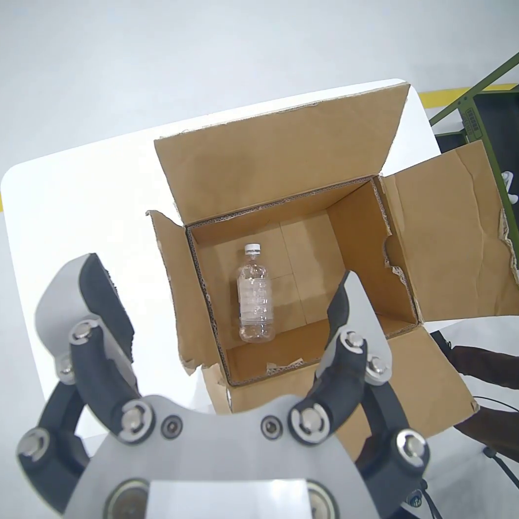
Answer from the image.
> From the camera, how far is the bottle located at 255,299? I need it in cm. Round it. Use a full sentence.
From the lens, the bottle located at 255,299 is about 43 cm away.
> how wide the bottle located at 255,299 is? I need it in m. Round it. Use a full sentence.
Side to side, the width of the bottle located at 255,299 is about 0.06 m.
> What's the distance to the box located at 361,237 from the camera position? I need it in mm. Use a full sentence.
The estimated depth of the box located at 361,237 from the camera is 422 mm.
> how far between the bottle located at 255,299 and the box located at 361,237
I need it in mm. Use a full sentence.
The box located at 361,237 lies at a distance from the bottle located at 255,299 of about 224 mm.
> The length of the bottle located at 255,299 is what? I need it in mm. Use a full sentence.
The overall length of the bottle located at 255,299 works out to 184 mm.
